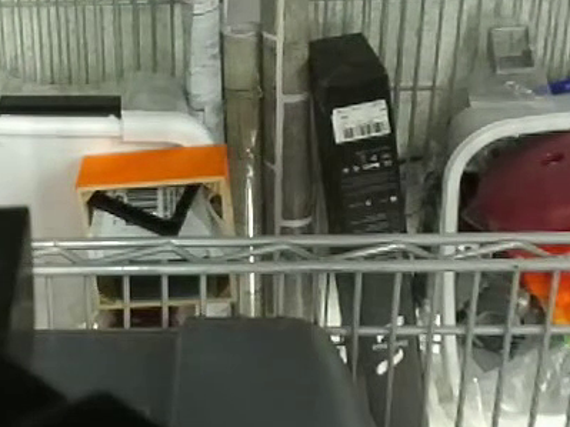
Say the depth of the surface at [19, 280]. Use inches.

5.2

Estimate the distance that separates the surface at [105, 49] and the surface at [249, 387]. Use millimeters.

712

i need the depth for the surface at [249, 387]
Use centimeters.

49.8

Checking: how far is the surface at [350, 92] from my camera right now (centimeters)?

102.1

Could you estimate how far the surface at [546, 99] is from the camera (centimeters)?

110.8

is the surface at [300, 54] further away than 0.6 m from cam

Yes

